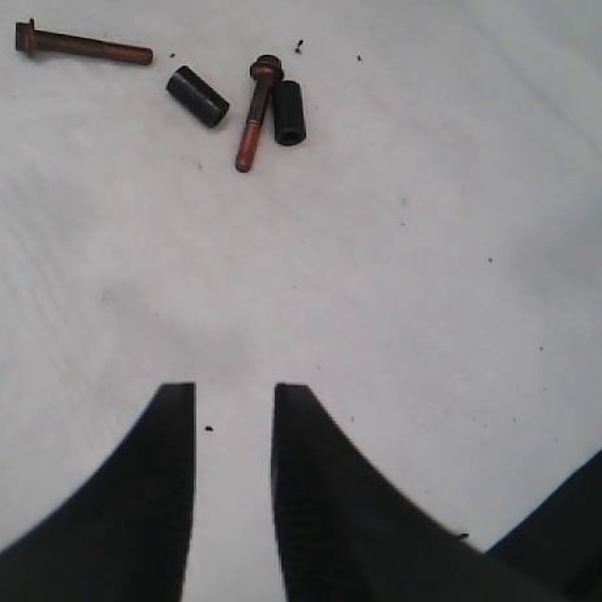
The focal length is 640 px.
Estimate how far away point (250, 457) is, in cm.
30.6
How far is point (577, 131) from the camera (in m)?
0.449
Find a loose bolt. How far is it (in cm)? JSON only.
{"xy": [83, 46], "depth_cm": 36.6}
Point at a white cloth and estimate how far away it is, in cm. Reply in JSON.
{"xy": [7, 301], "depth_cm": 31.0}
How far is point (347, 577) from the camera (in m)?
0.062
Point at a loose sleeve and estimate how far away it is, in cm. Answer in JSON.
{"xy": [198, 96], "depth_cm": 36.4}
